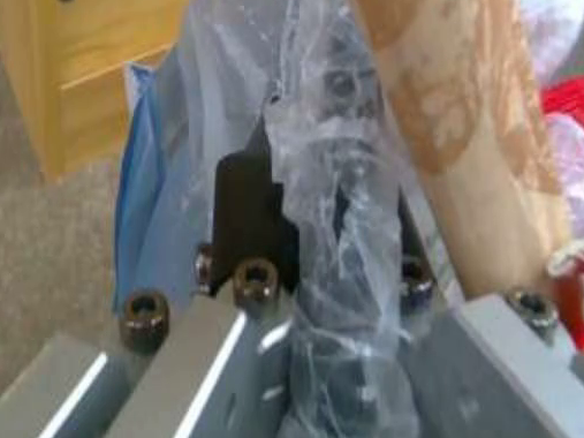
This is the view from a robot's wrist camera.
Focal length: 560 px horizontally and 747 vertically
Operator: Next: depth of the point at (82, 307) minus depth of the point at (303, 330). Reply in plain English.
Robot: 34.2 cm farther.
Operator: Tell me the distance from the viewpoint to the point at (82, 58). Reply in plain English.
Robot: The depth is 42.9 cm.
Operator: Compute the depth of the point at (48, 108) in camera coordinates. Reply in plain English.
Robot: About 42.3 cm from the camera.
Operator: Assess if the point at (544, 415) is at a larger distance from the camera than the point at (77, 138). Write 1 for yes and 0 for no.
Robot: 0
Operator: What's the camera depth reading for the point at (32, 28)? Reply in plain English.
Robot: Approximately 37.1 cm.
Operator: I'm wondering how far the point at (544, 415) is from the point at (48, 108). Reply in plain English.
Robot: Around 42.1 cm, point to point.
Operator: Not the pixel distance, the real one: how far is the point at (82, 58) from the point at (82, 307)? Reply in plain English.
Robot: My estimate is 15.0 cm.
